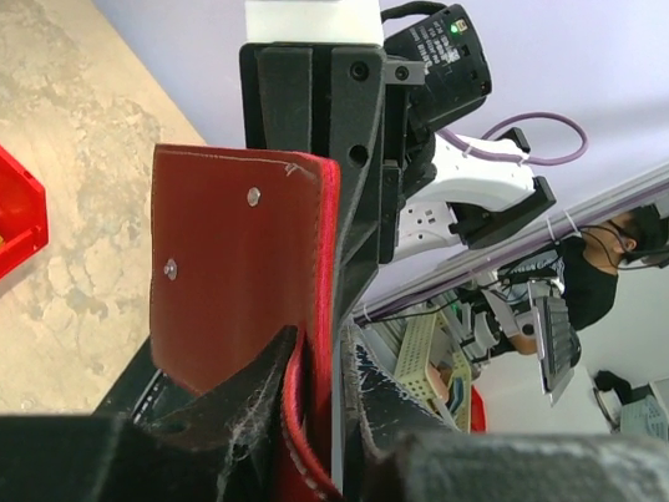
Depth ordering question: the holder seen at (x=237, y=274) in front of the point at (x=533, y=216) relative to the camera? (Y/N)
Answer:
Y
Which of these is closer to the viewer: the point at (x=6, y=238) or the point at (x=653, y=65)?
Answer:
the point at (x=6, y=238)
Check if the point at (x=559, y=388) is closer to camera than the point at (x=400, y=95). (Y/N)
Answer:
N
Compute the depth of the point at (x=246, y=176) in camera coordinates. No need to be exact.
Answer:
150mm
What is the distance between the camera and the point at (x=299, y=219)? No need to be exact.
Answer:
133mm
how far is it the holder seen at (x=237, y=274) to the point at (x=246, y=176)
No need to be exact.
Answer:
32mm
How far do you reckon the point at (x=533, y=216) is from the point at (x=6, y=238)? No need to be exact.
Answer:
532mm
